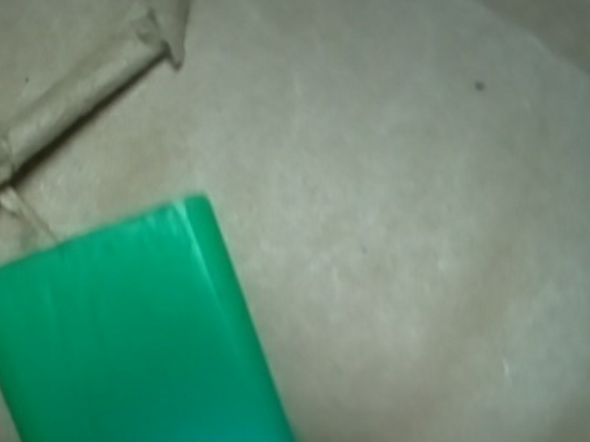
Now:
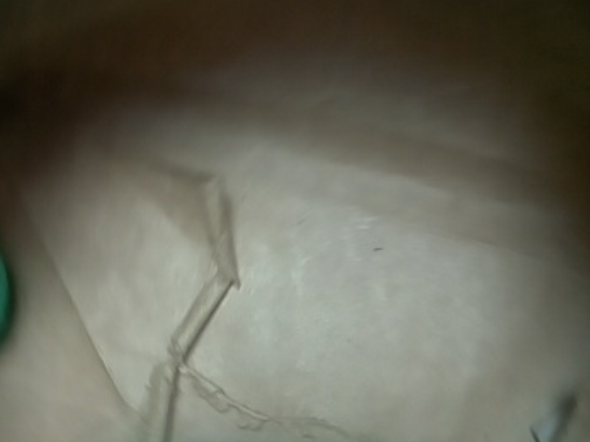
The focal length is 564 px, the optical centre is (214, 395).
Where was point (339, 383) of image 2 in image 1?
[314, 331]
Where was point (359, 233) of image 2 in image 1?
[450, 46]
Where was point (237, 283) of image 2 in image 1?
[176, 59]
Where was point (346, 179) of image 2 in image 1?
out of view
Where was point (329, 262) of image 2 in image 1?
[372, 80]
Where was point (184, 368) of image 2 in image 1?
[9, 198]
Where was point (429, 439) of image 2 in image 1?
out of view
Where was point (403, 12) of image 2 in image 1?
out of view
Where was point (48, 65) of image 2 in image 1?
out of view
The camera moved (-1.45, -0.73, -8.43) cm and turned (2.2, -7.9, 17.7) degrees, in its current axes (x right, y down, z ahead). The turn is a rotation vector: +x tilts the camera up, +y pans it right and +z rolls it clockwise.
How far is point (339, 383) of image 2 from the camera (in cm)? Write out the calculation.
Same point in image 1: (314, 331)
Lens distortion: small
Corrected for the turn = (314, 331) rotated by (-2.2, 7.9, -17.7) degrees = (373, 311)
Disparity in y = 311 - 383 = -72 px
Pixels from centre = 311 - 395 = -84 px
Depth = (focal length * move down - pixels from centre * move ahead) / disparity = (564 * (-0.73) - (-84) * (-8.43)) / (-72) = (-411.72 - 708.12) / (-72) = -1119.84 / (-72) = 15.6 cm
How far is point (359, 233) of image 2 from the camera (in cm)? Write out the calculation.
Same point in image 1: (450, 46)
Lens distortion: too large to triangulate
Depth by eye: about 15.2 cm
